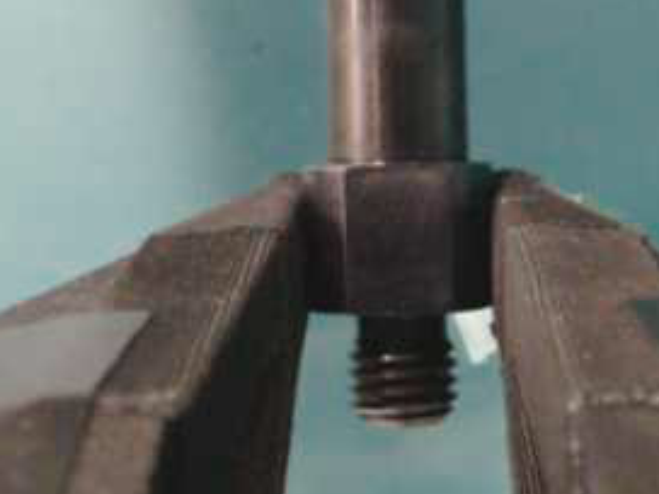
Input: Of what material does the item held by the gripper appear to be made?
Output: Metal, apparently
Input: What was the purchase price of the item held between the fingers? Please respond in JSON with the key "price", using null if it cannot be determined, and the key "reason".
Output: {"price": null, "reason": "The price cannot be determined from the photograph."}
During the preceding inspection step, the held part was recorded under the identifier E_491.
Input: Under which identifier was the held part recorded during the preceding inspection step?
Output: E_491
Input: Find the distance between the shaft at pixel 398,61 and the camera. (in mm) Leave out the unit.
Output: 155
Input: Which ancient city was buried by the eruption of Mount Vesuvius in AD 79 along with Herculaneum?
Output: Pompeii
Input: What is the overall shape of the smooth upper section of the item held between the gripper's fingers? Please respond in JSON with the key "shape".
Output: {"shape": "cylindrical"}
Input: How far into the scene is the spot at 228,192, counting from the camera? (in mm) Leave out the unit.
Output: 210
